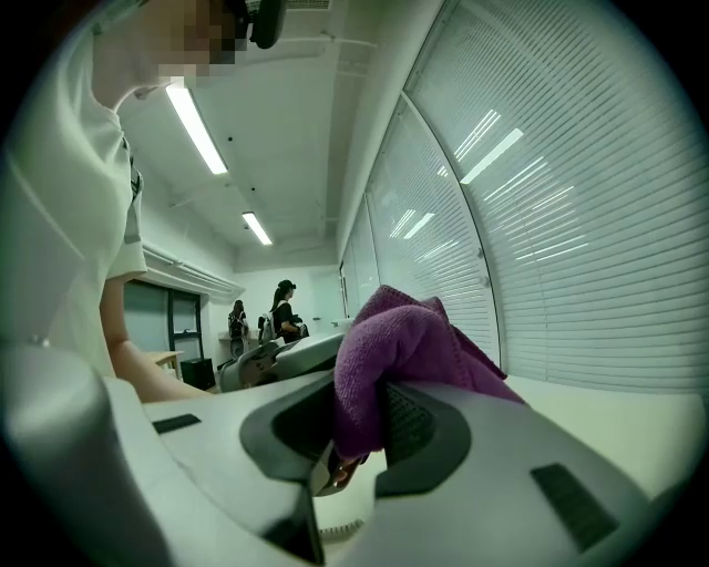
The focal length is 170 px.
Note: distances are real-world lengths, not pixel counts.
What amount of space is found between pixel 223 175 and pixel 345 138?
2118 millimetres

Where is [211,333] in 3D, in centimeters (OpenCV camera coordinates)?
(-355.6, 120.6, 324.8)

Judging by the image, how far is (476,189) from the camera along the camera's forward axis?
50.2 cm

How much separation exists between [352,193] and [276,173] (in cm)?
149.9

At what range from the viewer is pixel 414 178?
2.879 ft

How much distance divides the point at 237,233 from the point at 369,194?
12.870 ft

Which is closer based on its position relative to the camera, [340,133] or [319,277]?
[340,133]

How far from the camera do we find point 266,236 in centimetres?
338.4

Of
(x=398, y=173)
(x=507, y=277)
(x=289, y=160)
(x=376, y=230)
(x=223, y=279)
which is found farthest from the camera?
(x=223, y=279)

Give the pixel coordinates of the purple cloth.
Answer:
(408,338)

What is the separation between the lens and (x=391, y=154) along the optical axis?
3.653 feet

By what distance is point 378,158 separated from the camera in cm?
133.7

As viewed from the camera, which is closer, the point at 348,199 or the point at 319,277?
the point at 348,199

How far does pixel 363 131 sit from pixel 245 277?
4.679m

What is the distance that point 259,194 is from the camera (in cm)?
285.9

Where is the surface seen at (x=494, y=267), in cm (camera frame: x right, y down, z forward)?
(48.8, -6.1, 49.0)

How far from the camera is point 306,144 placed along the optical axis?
205.2cm

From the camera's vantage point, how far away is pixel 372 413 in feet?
0.256
